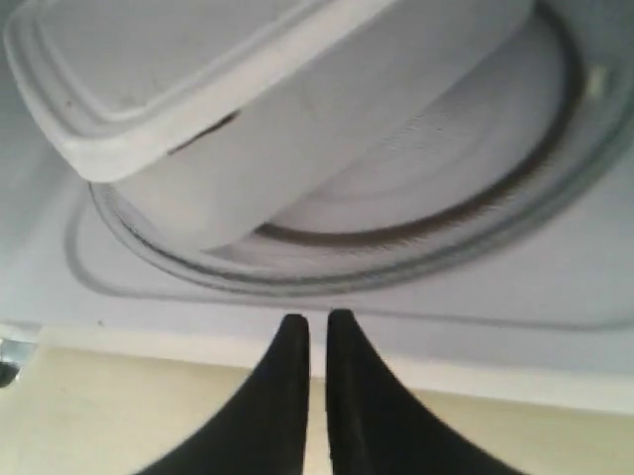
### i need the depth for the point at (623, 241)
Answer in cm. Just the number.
15.7

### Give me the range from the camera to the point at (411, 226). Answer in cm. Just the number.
17.9

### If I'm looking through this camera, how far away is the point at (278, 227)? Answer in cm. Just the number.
19.3

